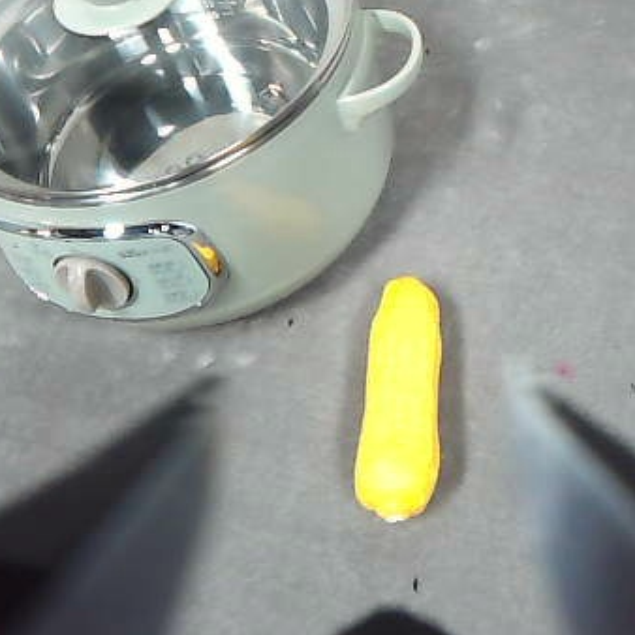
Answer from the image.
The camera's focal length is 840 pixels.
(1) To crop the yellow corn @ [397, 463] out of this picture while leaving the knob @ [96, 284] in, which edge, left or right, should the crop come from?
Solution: right
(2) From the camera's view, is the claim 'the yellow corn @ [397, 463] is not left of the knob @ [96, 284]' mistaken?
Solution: no
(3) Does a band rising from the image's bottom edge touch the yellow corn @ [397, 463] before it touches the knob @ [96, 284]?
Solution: yes
